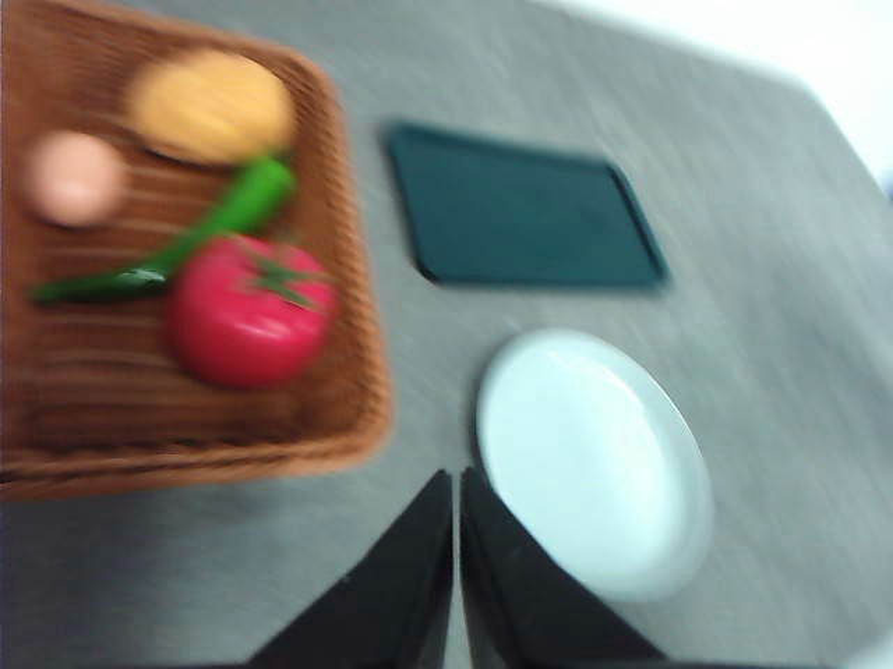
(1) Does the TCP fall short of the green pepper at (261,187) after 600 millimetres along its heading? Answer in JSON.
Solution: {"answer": false}
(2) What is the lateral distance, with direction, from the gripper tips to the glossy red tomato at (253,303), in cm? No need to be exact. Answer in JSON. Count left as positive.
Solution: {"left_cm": 10}
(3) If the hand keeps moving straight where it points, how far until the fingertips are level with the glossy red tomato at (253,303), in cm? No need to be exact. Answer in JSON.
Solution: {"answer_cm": 18}
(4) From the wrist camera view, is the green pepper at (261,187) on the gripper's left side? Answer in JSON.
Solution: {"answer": true}
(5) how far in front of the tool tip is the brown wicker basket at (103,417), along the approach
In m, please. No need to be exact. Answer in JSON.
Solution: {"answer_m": 0.17}
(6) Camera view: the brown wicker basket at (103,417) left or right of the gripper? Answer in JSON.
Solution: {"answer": "left"}
